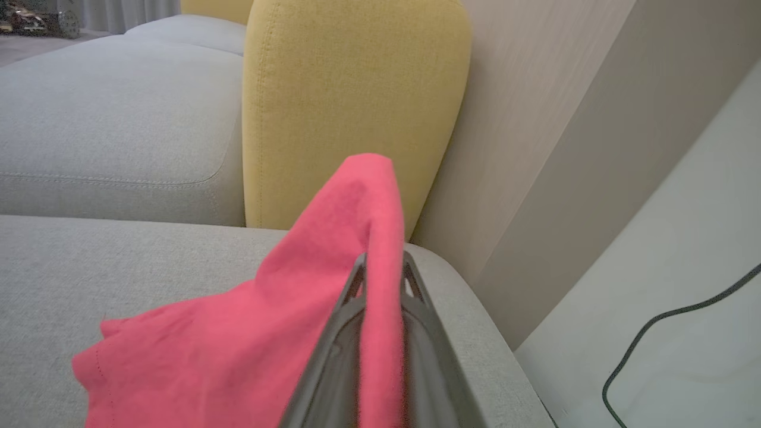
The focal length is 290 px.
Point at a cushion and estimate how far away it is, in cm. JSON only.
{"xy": [350, 89], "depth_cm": 36.9}
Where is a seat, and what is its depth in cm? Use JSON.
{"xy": [89, 268], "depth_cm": 24.1}
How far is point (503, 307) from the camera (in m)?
0.52
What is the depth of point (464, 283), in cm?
39.5
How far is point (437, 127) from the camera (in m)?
0.43
